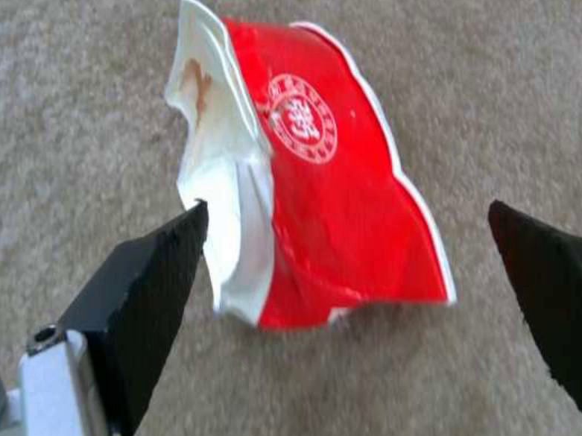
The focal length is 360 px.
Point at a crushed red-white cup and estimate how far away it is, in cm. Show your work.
Pixel: (321, 227)
Opposite edges: (252, 23), (340, 314)
Apparent span = sqrt((340 - 252)**2 + (314 - 23)**2) = 304 px
True span ~ 12.0 cm
Depth = focal length * true span / apparent span = 360 * 12.0 / 304 = 14.2 cm
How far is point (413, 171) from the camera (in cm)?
20.4
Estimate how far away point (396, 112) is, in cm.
21.9
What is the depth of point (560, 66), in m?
0.264
